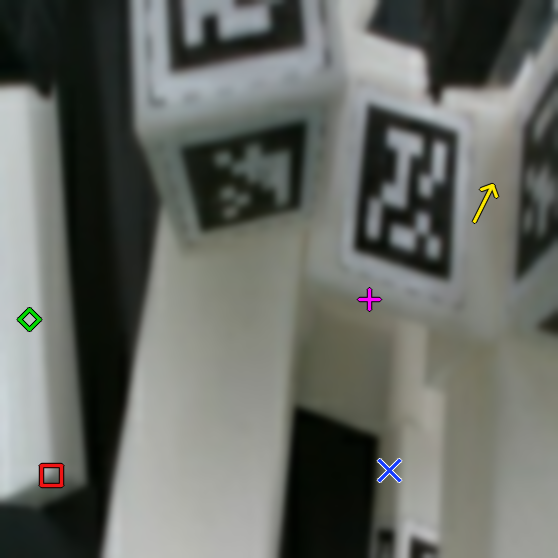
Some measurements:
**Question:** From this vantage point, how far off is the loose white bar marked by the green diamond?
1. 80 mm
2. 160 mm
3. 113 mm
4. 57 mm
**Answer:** 2.

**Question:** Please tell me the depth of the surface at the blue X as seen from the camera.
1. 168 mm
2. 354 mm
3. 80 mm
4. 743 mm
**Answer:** 1.

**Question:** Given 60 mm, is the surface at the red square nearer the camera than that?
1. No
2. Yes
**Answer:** 1.

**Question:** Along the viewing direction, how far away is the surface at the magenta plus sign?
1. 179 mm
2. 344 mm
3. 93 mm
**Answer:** 3.

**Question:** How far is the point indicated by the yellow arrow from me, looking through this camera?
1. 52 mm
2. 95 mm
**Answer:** 2.

